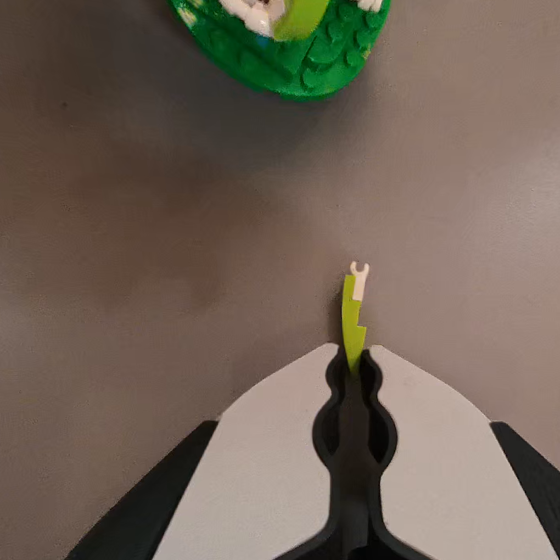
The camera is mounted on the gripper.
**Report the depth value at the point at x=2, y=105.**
19 centimeters

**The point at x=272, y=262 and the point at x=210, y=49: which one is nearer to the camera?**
the point at x=210, y=49

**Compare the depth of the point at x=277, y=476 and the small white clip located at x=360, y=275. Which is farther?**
the small white clip located at x=360, y=275

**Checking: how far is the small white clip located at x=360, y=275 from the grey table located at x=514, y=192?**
7 centimeters

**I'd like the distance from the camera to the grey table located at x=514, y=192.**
16 centimeters

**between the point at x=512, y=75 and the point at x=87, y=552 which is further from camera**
the point at x=512, y=75

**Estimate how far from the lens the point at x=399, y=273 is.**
15 centimeters

